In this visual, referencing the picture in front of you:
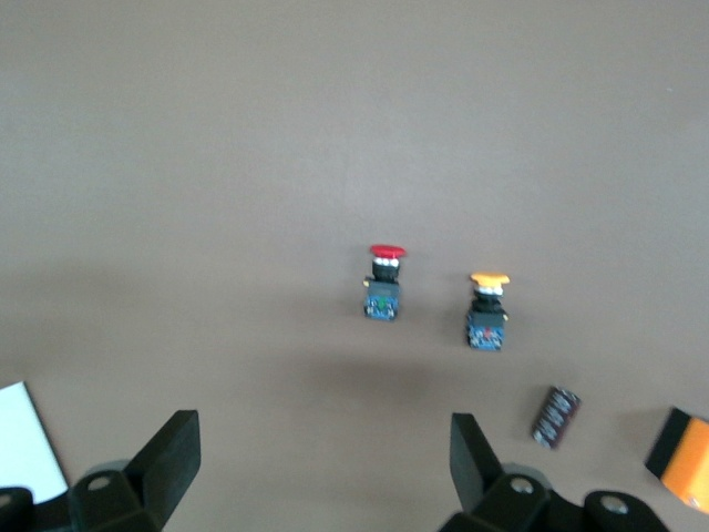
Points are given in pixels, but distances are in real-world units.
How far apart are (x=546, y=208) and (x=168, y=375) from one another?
471 millimetres

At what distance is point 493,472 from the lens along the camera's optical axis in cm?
11.4

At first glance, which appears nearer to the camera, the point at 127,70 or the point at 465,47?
the point at 465,47

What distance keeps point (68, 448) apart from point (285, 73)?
524mm

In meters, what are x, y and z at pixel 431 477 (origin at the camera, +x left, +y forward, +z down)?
(-0.086, 0.497, 0.244)

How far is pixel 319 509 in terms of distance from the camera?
0.512m

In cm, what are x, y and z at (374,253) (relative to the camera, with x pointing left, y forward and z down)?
(-1.8, 44.7, -1.5)

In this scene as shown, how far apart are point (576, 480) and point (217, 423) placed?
1.384ft

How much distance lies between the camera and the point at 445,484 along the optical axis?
497 mm

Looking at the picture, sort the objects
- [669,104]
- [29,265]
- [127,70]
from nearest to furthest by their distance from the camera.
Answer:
[669,104]
[127,70]
[29,265]

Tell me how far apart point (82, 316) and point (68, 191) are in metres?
0.149

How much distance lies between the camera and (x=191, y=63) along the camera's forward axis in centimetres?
47.1

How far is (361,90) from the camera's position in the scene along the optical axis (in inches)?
18.08

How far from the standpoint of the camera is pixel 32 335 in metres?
0.518

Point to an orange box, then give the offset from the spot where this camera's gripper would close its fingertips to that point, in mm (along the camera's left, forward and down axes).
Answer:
(686, 457), offset (-345, 269, 133)

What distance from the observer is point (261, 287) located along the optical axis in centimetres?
49.0

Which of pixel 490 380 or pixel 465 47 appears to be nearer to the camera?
pixel 465 47

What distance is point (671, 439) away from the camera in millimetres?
457
